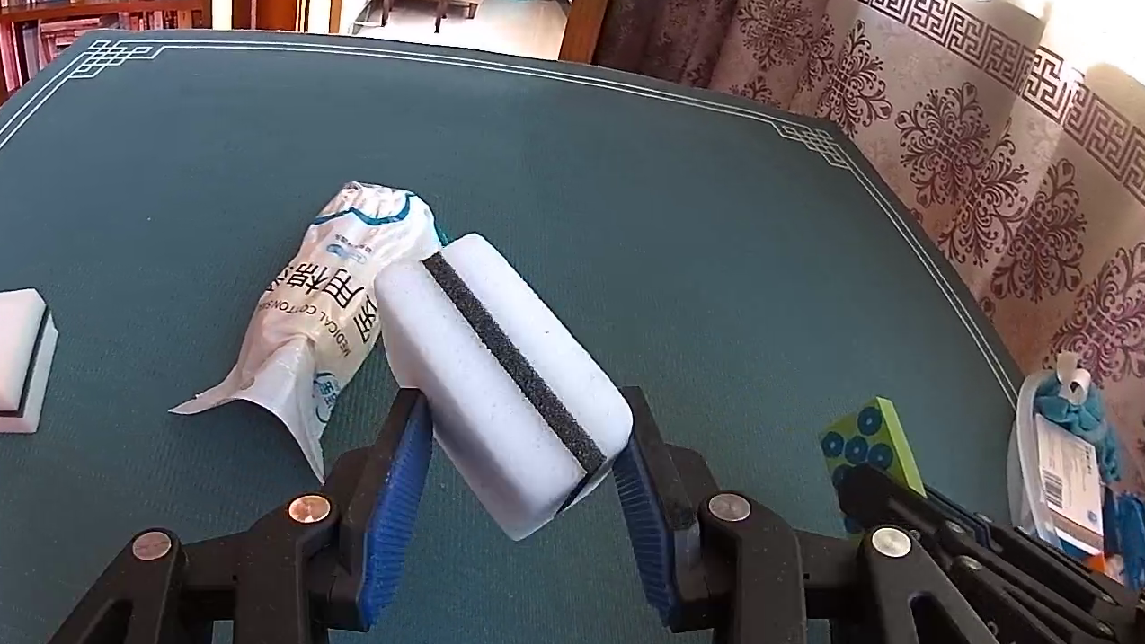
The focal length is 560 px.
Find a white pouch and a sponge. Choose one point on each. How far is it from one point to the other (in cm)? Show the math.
White pouch: at (313, 330), depth ≈ 15.9 cm
Sponge: at (532, 423), depth ≈ 9.7 cm
Gap in the image plane ≈ 6.6 cm
Depth gap = 15.9 − 9.7 = 6.2 cm
Distance = √(gap in the image plane² + depth gap²) = √(6.6² + 6.2²) = 9.1 cm
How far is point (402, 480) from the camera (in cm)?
8.8
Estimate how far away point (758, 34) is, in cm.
72.8
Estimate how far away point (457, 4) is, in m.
3.116
